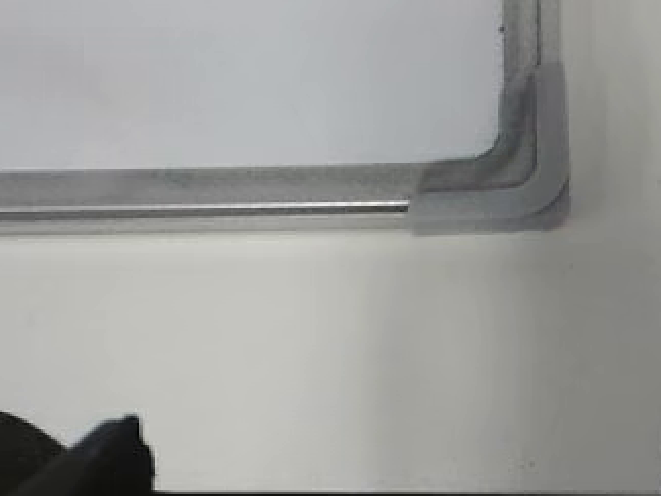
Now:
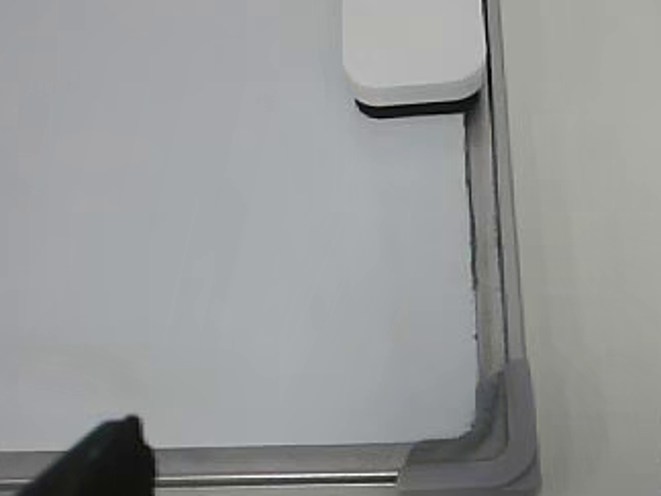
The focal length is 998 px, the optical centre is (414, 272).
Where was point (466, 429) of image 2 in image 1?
[487, 146]
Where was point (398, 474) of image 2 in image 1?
[409, 203]
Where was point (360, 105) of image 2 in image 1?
out of view
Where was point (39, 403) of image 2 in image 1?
out of view
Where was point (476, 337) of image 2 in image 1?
[501, 31]
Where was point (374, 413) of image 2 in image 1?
[380, 128]
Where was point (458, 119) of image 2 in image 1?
out of view
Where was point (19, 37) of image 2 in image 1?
out of view
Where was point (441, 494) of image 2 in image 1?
[458, 225]
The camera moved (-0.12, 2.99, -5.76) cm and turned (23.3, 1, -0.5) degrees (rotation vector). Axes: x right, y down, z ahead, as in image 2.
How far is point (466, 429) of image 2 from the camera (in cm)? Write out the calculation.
Match in image 1: (487, 146)
Lens distortion: small
Without the rotation = (487, 146) rotated by (-23.3, -1, 0.5) degrees = (471, 561)
Disparity in y = 561 - 429 = 132 px
Pixels from centre = 561 - 272 = 289 px
Depth = (focal length · move down - pixels from centre · move ahead) / disparity = (998 · 2.99 - 289 · (-5.76)) / 132 = (2984.02 - (-1664.64)) / 132 = 4648.66 / 132 = 35.2 cm
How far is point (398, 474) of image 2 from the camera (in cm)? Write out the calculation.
Match in image 1: (409, 203)
Lens distortion: small
Without the rotation = (409, 203) rotated by (-23.3, -1, 0.5) degrees = (389, 622)
Disparity in y = 622 - 474 = 148 px
Pixels from centre = 622 - 272 = 350 px
Depth = (focal length · move down - pixels from centre · move ahead) / disparity = (998 · 2.99 - 350 · (-5.76)) / 148 = (2984.02 - (-2016)) / 148 = 5000.02 / 148 = 33.8 cm
